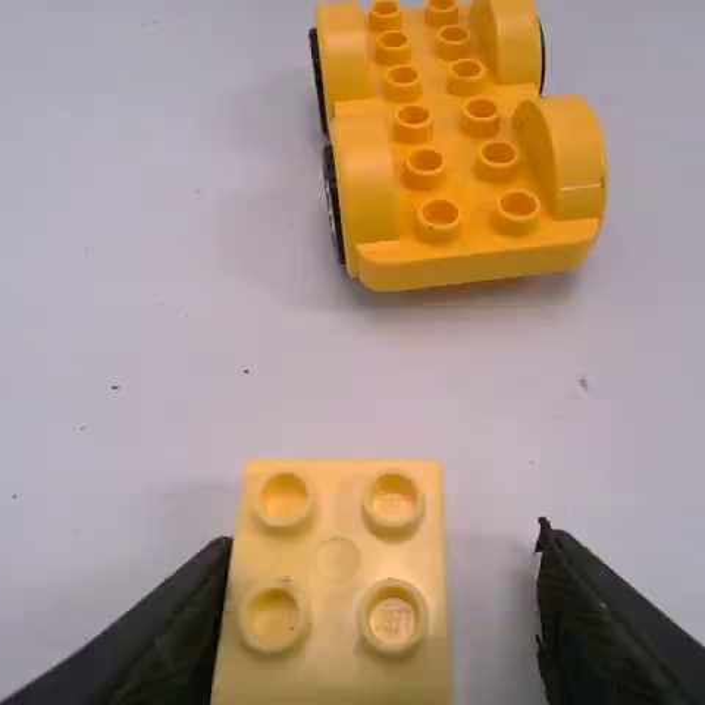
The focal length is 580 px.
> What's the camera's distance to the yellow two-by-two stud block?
around 0.080 m
